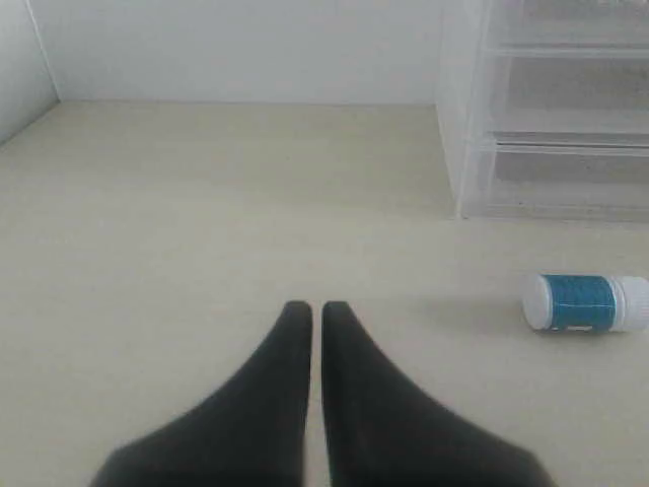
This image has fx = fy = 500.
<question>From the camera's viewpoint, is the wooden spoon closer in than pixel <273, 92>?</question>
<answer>wooden spoon not found</answer>
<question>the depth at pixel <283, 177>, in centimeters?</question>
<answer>53.0 cm</answer>
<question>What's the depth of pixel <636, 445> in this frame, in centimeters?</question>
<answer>27.9 cm</answer>
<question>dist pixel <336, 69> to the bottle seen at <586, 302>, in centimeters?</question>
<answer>44.0 cm</answer>
